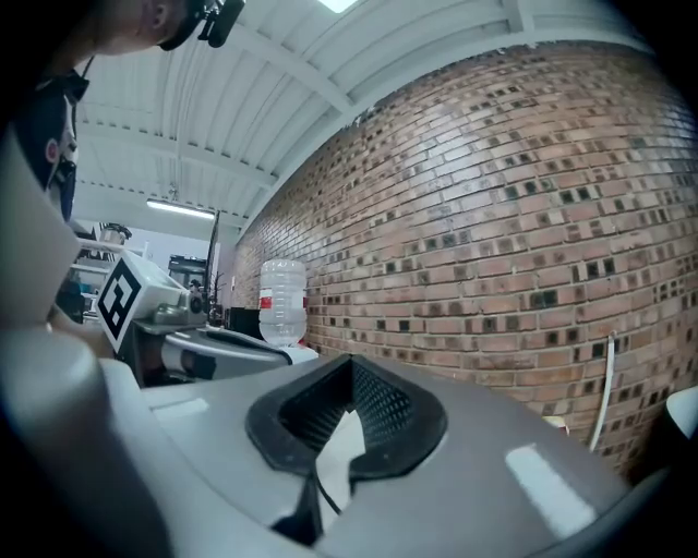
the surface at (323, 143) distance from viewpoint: 121.2 centimeters
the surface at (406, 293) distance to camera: 62.2 centimeters
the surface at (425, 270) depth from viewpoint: 58.1 centimeters
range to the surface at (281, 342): 73.6 centimeters
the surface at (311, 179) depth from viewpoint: 123.9 centimeters
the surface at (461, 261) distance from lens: 49.7 centimeters
